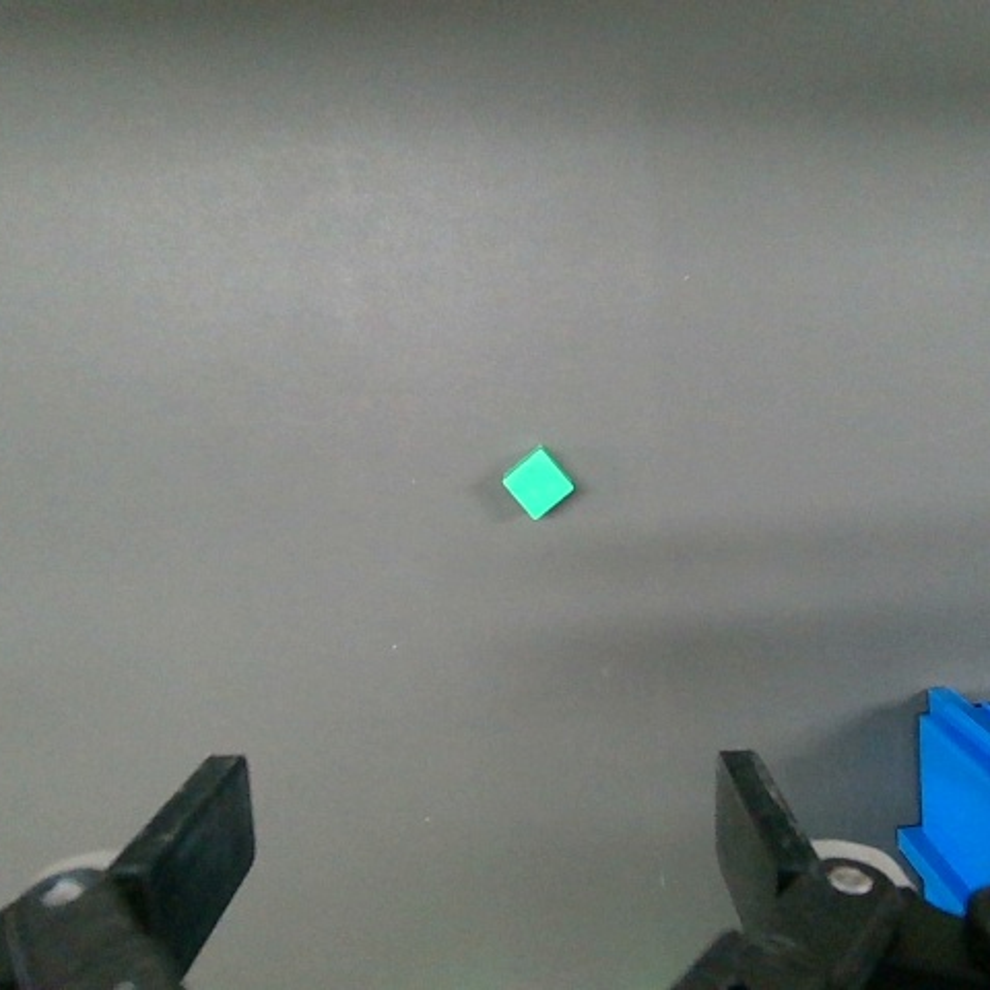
Are the gripper fingertips closer than 50 cm to the green cube seen at <537, 483>? Yes or no?

yes

